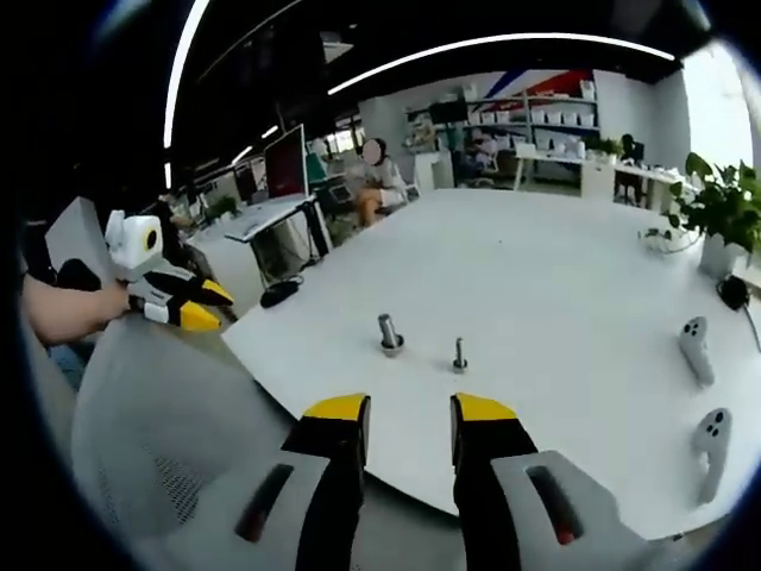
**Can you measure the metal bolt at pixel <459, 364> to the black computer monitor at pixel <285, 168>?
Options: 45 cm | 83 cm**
83 cm

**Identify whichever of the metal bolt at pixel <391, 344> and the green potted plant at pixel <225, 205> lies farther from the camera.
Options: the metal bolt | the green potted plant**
the green potted plant

